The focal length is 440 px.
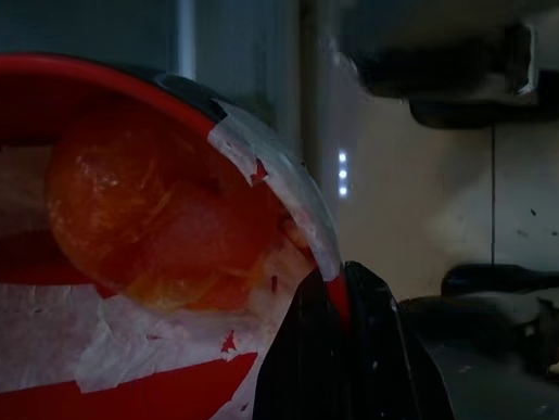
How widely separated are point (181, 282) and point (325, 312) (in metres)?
0.071

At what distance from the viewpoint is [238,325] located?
15.0 centimetres

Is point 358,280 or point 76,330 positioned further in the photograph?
point 76,330

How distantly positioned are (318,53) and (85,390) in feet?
1.877

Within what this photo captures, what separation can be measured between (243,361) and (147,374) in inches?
1.39

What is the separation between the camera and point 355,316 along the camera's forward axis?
81 mm

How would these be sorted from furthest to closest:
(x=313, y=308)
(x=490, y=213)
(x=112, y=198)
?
(x=490, y=213) → (x=112, y=198) → (x=313, y=308)

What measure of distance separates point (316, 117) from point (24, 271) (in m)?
0.538

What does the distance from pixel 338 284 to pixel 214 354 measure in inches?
3.35

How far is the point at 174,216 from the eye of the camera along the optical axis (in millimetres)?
134

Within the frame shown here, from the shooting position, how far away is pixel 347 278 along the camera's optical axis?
8.8 centimetres

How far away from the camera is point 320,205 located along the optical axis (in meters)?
0.090

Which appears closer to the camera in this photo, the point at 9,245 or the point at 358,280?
the point at 358,280

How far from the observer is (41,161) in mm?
140

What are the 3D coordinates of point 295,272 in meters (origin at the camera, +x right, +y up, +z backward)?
(0.005, -0.018, -0.126)

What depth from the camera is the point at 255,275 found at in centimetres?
13.7

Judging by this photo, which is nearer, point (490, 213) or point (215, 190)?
point (215, 190)

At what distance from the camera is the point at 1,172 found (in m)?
0.137

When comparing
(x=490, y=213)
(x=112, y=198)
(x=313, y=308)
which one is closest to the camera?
(x=313, y=308)

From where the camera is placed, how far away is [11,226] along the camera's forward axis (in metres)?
0.148

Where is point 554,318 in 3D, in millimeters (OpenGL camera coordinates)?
(231, -91, -346)

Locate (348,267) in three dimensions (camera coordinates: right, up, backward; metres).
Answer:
(0.015, -0.012, -0.091)

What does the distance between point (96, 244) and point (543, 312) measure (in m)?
0.354
